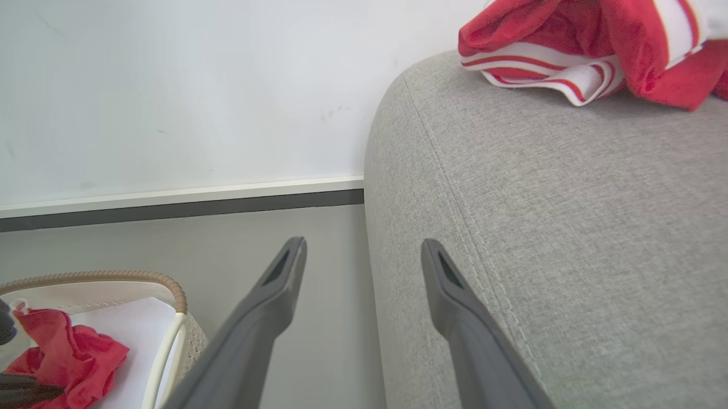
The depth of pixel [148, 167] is 21 inches.
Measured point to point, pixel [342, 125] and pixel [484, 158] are 15 inches apart.
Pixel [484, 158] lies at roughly 7 inches from the camera.
